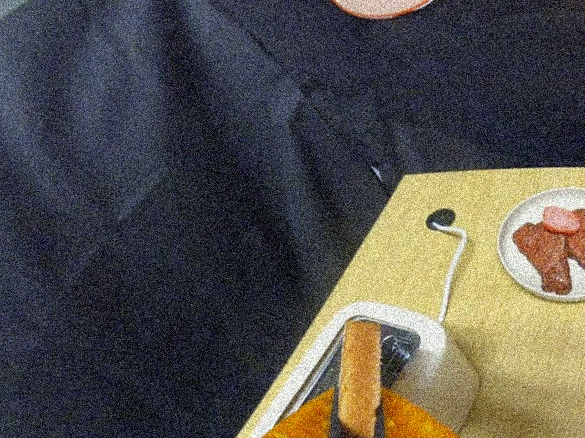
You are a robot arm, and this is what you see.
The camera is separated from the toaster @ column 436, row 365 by 19.6cm.
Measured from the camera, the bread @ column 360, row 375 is 11.7cm away.
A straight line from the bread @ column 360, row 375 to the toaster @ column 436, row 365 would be 11.7cm long.
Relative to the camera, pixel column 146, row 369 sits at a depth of 71.0cm.
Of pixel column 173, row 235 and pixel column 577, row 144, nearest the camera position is pixel column 577, row 144.
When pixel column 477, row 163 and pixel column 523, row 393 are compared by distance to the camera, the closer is pixel column 523, row 393.
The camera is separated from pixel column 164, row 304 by 75.4cm.
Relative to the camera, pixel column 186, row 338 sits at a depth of 77.5cm.
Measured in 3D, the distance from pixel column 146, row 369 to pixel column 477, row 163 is 102.1cm.
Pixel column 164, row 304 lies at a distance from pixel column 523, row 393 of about 76.0cm.
